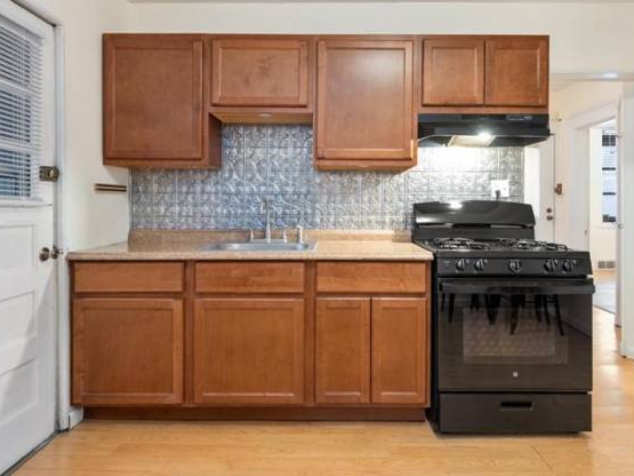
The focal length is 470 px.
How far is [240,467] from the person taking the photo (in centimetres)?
204

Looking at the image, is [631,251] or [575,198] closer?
[631,251]

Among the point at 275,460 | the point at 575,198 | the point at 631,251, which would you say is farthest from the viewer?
the point at 575,198

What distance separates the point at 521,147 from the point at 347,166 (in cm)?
115

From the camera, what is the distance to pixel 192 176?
9.75ft

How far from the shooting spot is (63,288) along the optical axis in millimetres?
2327

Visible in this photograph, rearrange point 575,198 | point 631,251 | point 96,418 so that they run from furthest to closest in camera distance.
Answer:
1. point 575,198
2. point 631,251
3. point 96,418

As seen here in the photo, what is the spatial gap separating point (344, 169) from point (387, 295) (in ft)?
3.07

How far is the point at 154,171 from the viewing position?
118 inches

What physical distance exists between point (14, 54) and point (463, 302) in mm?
2239

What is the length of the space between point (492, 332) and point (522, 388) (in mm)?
302

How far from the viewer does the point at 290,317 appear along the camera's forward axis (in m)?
2.34

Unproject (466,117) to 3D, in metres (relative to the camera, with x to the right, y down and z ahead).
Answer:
(0.83, -0.67, 2.54)

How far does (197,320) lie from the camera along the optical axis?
2349 millimetres

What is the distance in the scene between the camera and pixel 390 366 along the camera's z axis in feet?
7.66

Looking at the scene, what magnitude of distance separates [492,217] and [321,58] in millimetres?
1412

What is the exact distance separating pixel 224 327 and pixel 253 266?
13.1 inches

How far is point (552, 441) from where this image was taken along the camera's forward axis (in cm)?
221

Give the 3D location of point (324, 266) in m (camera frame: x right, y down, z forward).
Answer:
(0.04, 0.13, 2.33)

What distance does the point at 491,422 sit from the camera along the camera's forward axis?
226cm

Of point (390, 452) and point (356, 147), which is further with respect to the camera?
point (356, 147)

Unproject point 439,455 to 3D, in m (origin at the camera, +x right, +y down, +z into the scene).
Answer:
(0.54, 0.95, 2.10)

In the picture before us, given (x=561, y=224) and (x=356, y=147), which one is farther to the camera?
(x=561, y=224)
